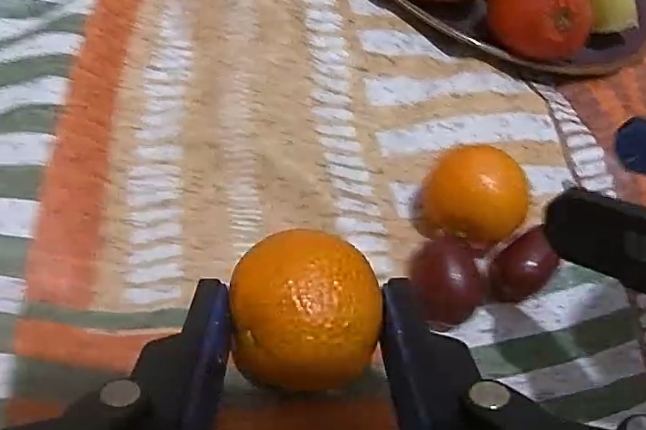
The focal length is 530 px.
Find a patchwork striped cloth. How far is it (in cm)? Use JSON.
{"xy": [21, 76], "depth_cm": 16.9}
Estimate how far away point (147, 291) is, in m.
0.141
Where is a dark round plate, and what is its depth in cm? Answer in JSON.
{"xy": [462, 22], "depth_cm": 22.6}
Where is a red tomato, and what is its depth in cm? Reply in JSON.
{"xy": [538, 3], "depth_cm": 19.2}
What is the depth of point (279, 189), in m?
0.168
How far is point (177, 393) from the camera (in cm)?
7.9
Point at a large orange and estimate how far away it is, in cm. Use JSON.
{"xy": [304, 294], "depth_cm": 10.7}
